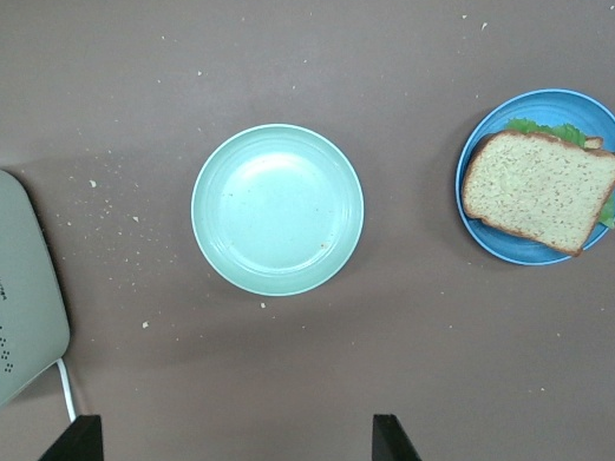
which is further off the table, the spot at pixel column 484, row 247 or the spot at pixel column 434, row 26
The spot at pixel column 484, row 247.
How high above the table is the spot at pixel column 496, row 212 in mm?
44 mm.
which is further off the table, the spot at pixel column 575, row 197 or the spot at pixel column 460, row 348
The spot at pixel column 575, row 197.
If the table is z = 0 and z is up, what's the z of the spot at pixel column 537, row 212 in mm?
53 mm.
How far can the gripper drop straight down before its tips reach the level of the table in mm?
398 mm.
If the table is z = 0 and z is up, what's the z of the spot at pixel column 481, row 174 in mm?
44 mm.
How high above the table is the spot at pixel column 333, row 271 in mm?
20 mm.
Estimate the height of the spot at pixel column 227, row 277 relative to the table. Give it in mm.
22 mm.
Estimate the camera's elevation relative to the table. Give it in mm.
548 mm.
